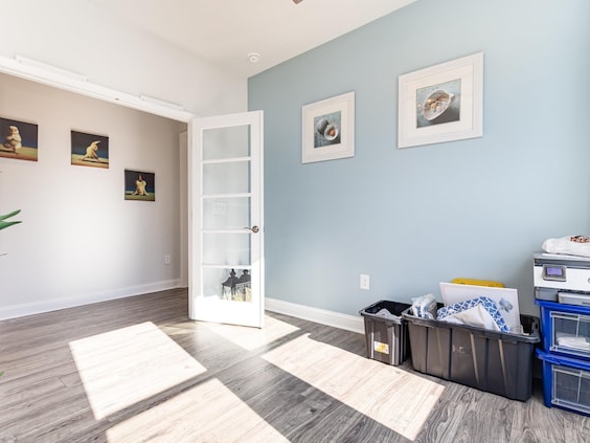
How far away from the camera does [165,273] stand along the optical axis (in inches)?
171

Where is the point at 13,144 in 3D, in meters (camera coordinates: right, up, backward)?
(-2.79, 0.76, -3.01)

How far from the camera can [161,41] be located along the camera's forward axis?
2.77 m

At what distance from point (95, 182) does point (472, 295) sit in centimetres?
392

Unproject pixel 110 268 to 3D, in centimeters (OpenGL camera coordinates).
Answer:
(-225, -57, -376)

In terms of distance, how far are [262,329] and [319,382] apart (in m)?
0.97

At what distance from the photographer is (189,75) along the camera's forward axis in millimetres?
3014

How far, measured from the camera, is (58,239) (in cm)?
333

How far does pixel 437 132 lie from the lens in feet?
7.59

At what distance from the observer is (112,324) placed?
2.85 meters

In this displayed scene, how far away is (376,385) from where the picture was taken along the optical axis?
73.9 inches

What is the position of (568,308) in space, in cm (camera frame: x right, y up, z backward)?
(135, -43, -163)

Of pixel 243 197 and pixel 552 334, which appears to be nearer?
pixel 552 334

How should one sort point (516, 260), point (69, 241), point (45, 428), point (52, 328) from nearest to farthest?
point (45, 428) → point (516, 260) → point (52, 328) → point (69, 241)

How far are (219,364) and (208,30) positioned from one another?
2653mm

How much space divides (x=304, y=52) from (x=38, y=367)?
10.8 feet

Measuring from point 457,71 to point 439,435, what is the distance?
7.14ft

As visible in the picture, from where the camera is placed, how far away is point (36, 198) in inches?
125

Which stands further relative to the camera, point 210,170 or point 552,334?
point 210,170

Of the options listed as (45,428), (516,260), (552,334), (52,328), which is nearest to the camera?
(45,428)

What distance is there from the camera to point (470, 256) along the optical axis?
86.7 inches

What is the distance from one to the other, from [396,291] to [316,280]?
0.77 metres

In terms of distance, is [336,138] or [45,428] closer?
[45,428]
